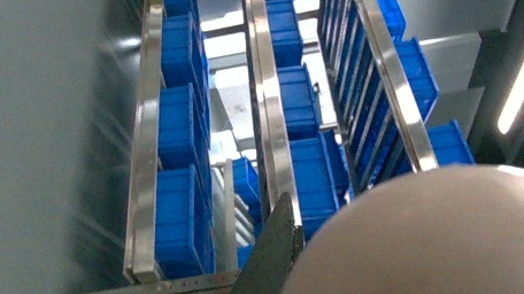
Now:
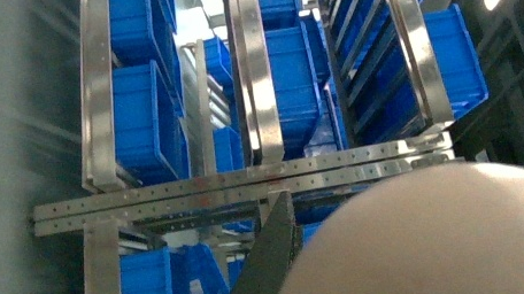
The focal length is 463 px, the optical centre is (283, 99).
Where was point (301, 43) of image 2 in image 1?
[320, 151]
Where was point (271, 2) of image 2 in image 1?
[295, 117]
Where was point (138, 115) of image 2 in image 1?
[176, 212]
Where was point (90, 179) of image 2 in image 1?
[129, 268]
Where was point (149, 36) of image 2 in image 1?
[190, 144]
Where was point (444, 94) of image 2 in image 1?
hidden
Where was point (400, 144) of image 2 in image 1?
hidden
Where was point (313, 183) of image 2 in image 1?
hidden
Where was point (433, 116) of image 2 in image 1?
hidden
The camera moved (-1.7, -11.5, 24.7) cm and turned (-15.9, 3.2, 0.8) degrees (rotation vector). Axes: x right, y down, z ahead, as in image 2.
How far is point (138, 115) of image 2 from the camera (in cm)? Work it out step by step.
Same point in image 1: (176, 212)
Lens distortion: small
Corrected for the turn = (176, 212) rotated by (15.9, -3.2, -0.8) degrees = (152, 84)
Disparity in y = 84 - 115 = -31 px
Pixels from centre = 84 - 99 = -15 px
Depth = (focal length * move down - pixels from centre * move ahead) / disparity = (463 * (-11.5) - (-15) * 24.7) / (-31) = (-5324.5 - (-370.5)) / (-31) = -4954 / (-31) = 159.8 cm
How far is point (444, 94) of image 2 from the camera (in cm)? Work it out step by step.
Same point in image 1: hidden, so can't triangulate
Depth by eye ~ 151.4 cm
